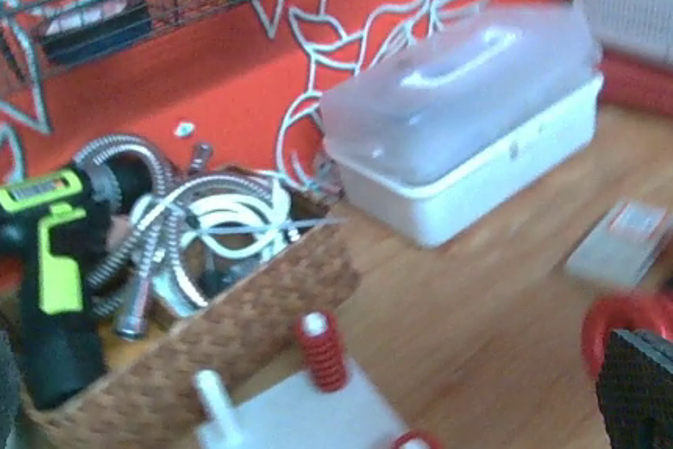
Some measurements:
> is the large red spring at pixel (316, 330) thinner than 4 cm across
yes
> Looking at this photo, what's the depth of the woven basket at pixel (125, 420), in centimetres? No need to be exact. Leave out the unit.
41
